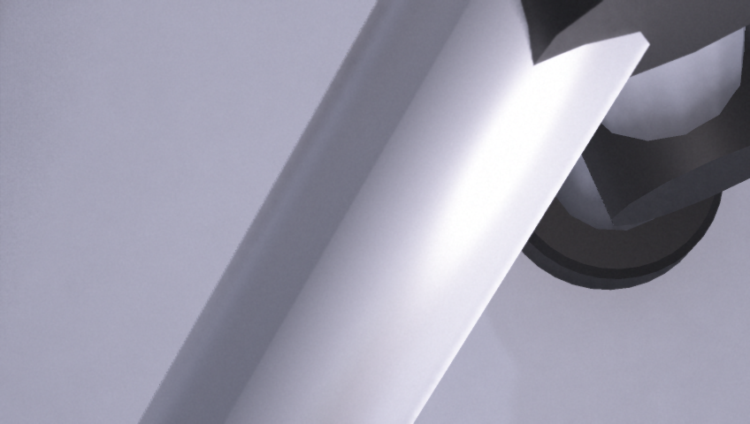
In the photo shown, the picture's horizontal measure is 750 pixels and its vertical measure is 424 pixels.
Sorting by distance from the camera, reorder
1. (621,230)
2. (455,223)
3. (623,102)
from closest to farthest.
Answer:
(455,223)
(623,102)
(621,230)

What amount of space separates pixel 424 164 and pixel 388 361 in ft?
0.163

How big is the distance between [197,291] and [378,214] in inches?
15.55

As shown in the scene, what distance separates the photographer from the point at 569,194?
68.4 cm

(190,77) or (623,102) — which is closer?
(623,102)

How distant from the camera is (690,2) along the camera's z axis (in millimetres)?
338

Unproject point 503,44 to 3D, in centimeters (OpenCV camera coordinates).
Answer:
(2.9, -3.7, 33.6)

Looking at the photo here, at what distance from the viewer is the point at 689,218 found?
0.704 metres

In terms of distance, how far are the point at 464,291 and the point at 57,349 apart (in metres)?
0.407

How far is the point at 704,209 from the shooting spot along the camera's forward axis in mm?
705

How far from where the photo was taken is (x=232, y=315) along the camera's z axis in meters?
0.367

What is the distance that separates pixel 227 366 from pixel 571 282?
0.380 m

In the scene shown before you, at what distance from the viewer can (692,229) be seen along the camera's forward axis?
27.65 inches

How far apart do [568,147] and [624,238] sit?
0.357m

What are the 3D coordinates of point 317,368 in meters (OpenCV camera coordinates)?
(-0.014, 0.037, 0.358)

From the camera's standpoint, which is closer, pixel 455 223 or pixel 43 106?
pixel 455 223

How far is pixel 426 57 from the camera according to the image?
341mm

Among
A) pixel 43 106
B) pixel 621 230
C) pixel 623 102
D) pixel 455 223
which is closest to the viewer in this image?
pixel 455 223

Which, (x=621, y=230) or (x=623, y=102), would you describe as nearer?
(x=623, y=102)

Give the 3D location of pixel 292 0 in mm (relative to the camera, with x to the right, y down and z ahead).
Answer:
(-42, -107, 767)

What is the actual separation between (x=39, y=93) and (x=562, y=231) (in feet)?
0.883

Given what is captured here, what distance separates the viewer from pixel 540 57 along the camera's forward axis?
1.095 feet

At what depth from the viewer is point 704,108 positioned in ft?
1.700
